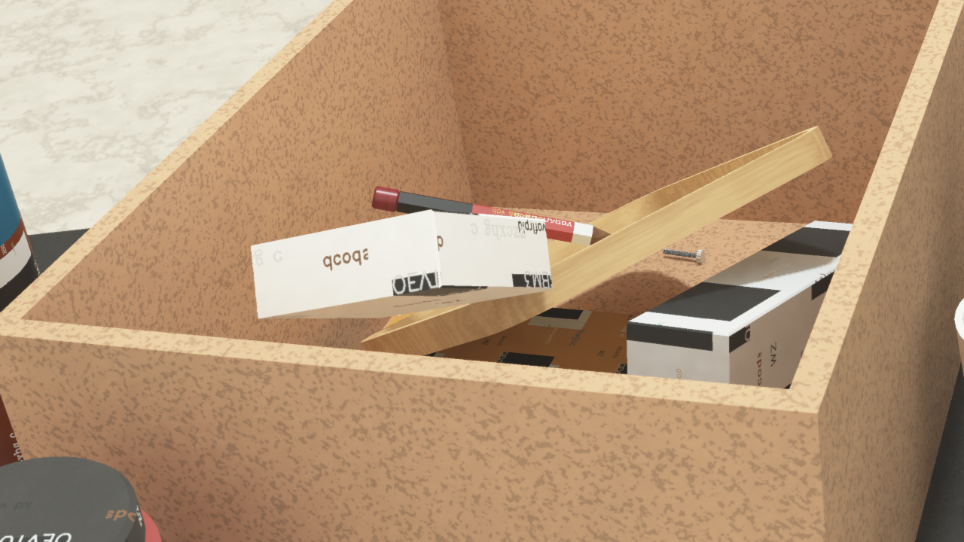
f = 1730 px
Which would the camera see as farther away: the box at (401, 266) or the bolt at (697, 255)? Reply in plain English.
Farther: the bolt

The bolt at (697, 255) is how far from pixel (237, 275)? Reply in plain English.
It comes to 26.2 centimeters.

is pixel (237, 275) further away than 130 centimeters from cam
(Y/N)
N.

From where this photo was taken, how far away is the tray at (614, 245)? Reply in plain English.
68.3 centimeters from the camera.

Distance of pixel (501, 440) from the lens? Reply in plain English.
Around 55.1 centimeters.

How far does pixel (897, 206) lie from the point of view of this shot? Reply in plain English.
Somewhere near 60.7 centimeters.

